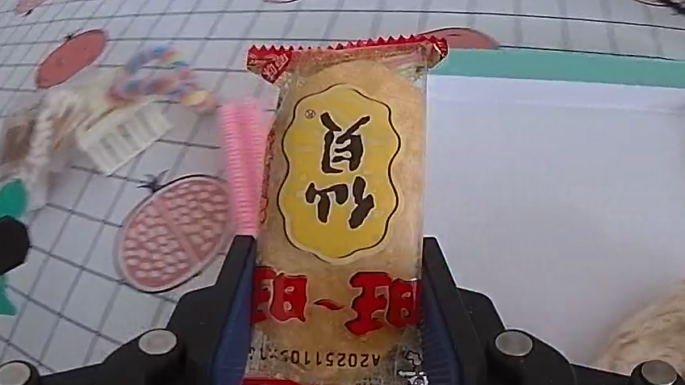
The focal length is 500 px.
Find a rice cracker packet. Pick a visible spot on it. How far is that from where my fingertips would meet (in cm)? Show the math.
Where the fingertips would meet: at (332, 256), depth: about 12.9 cm
Rice cracker packet: at (340, 232), depth: about 10.8 cm
Forward = object depth - fingertip depth = 10.8 - 12.9 = -2.1 cm
Right of the fingertips: about 0.2 cm
Down from the fingertips: about -1.2 cm
Straight-line distance = sqrt(forward^2 + right^2 + down^2) = sqrt((-2.1)^2 + 0.2^2 + (-1.2)^2) = 2.4 cm
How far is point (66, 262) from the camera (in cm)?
24.0
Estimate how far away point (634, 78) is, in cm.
21.0
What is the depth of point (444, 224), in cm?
20.7
